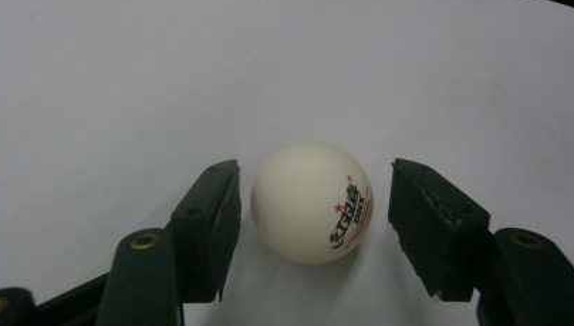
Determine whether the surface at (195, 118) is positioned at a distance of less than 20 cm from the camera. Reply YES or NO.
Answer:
YES
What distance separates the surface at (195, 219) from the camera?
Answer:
7.1 cm
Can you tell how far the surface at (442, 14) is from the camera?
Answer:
23.0 cm
